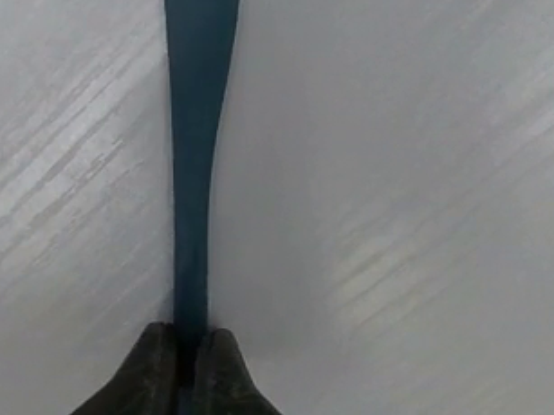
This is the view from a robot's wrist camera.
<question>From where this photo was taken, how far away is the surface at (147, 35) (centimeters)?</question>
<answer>12.9 centimeters</answer>
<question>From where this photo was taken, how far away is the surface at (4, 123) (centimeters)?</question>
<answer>13.3 centimeters</answer>
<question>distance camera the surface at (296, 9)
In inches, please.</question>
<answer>5.1 inches</answer>
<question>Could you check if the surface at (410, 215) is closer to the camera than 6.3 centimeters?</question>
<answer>no</answer>
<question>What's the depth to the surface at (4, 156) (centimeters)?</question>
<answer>13.4 centimeters</answer>
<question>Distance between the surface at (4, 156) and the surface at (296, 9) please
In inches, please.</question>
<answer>2.4 inches</answer>
